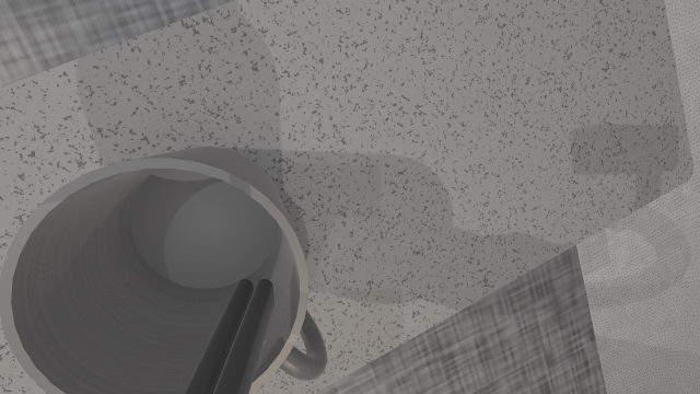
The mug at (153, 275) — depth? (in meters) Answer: Around 0.211 meters.
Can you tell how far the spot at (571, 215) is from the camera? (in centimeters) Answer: Around 28.9 centimeters.
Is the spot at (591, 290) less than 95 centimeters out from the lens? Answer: No.
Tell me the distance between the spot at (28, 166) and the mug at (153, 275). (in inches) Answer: Around 3.3 inches.
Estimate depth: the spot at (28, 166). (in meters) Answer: Around 0.197 meters.
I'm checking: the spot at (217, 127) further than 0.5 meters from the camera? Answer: No.
